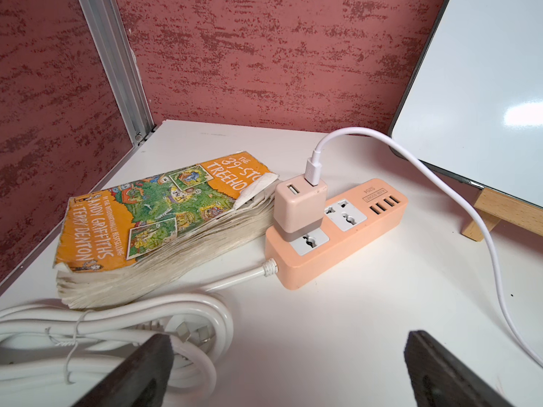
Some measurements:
<question>From this vantage point, how far off is the orange book at (153, 209) in mm? Just the number.</question>
<answer>250</answer>
<question>Range to the spot at pixel (223, 364) in mm? Just the number.</question>
<answer>179</answer>
<question>Please determine whether the spot at pixel (202, 64) is closer to the camera than the spot at pixel (185, 287).</question>
<answer>No.</answer>
<question>I'd like the distance from the camera to the spot at pixel (111, 322). (in mm) Just the number.</question>
<answer>169</answer>
<question>what's the real distance the spot at pixel (361, 259) to the orange book at (153, 209)
(in mm) Just the number.</question>
<answer>211</answer>
